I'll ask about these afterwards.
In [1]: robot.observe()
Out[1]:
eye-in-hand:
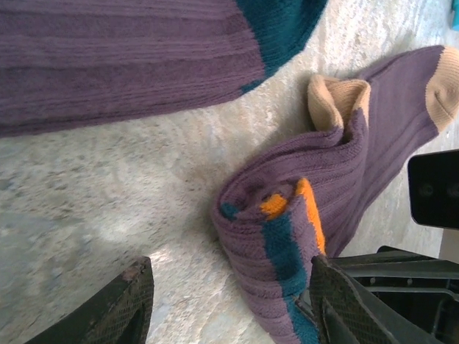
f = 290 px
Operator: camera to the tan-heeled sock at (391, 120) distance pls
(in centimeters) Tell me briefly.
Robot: 22.2cm or so.
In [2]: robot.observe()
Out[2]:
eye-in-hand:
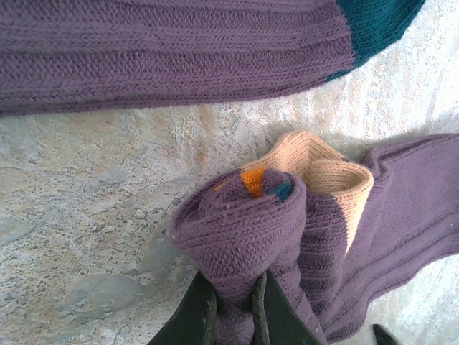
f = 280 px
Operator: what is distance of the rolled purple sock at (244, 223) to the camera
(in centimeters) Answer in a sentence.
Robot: It's 7.5cm away.
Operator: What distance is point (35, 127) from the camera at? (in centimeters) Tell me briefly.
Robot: Approximately 7.4cm.
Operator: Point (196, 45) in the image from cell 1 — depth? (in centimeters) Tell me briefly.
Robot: Maybe 8.3cm.
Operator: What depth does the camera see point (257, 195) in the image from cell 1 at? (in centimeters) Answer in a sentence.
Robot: The depth is 11.4cm.
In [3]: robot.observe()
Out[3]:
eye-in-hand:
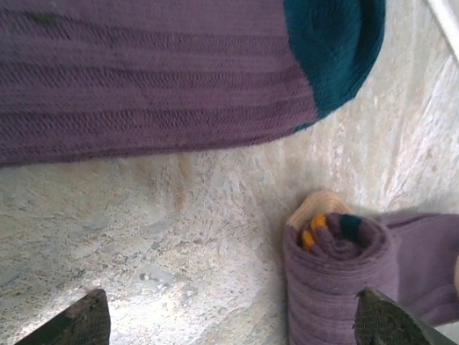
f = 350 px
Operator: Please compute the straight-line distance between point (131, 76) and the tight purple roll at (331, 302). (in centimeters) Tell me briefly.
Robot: Around 11.2cm, point to point.
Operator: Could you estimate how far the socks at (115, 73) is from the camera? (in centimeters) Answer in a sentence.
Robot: The depth is 9.7cm.
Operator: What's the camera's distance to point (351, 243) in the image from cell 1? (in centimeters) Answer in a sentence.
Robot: It's 20.6cm away.
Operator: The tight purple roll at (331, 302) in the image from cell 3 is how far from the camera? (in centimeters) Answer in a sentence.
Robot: It's roughly 13.7cm from the lens.
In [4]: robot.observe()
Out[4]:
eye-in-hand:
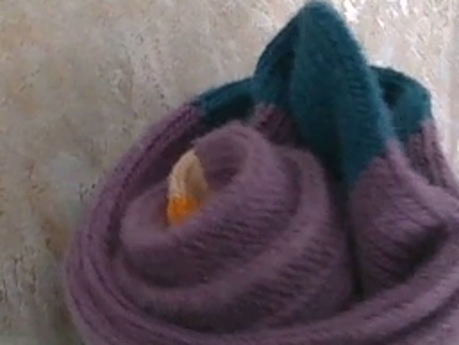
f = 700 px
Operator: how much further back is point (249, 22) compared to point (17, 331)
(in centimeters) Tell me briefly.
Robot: Looks like 3.6cm.
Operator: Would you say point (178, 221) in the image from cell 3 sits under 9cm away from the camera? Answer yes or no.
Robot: No
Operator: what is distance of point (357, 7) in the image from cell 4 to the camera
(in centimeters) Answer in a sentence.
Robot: I'd say 17.2cm.
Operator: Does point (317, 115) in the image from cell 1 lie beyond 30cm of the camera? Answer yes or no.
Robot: No
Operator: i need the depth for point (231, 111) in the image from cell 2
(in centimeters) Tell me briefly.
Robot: About 10.0cm from the camera.
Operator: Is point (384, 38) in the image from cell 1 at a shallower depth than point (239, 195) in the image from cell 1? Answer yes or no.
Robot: No
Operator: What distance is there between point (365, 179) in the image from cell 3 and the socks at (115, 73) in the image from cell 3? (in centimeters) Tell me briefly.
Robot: Around 14.2cm, point to point.
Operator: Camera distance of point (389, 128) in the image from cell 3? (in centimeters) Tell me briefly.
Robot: Around 19.3cm.
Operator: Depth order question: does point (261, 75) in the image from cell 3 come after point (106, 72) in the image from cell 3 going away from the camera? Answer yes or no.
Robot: Yes
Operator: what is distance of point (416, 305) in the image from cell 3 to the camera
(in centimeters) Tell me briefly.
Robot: Around 20.8cm.
